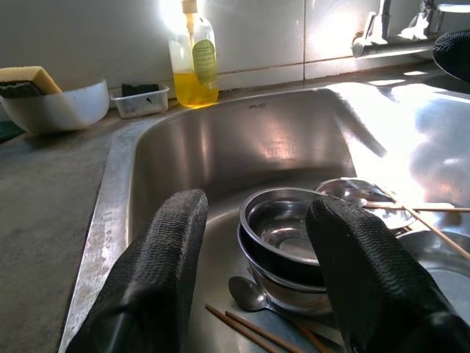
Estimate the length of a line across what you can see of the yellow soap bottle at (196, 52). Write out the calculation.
True size ~ 6.7 cm
Opposite edges: (170, 55), (214, 51)
Size in the image = sqrt((214 - 170)**2 + (55 - 51)**2) = 44 px
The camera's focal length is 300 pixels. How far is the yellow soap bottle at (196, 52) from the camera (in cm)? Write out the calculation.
Depth = focal length * true size / size in the image = 300 * 6.7 / 44 = 45.7 cm
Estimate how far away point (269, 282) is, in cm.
31.5
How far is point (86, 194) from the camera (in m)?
0.24
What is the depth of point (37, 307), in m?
0.14
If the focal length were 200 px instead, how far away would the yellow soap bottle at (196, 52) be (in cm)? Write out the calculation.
Depth = focal length * true size / size in the image = 200 * 6.7 / 44 = 30.5 cm
